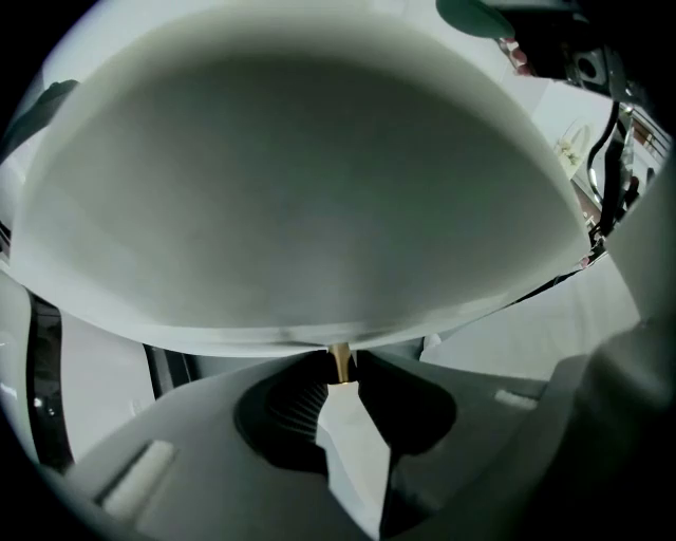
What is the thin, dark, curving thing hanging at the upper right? A cable
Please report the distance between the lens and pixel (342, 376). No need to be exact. 9 cm
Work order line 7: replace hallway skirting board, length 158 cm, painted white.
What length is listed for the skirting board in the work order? 158 cm
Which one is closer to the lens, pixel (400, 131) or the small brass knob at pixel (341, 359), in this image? Pixel (400, 131)
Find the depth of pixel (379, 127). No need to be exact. 3 cm
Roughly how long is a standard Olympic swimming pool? 50 metres
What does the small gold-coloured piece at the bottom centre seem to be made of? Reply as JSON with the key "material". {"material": "metal"}
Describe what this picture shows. A fisheye close-up from a gripper shows a big, smooth, pale surface filling most of the view, with a small shiny piece near the gripper's tip and some clutter off to the right.
